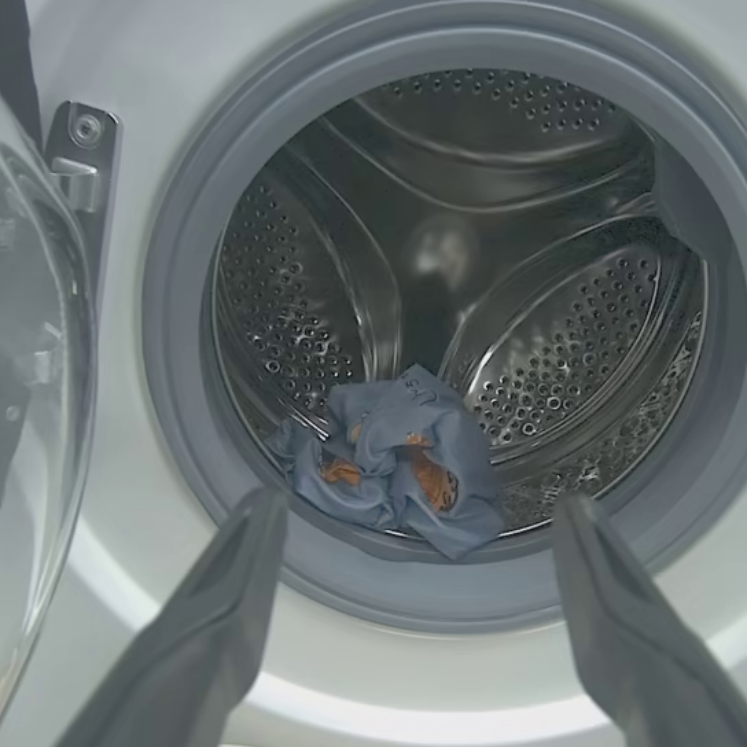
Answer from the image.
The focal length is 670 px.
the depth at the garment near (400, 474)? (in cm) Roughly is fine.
Roughly 46 cm
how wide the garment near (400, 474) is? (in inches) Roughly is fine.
Roughly 5 in
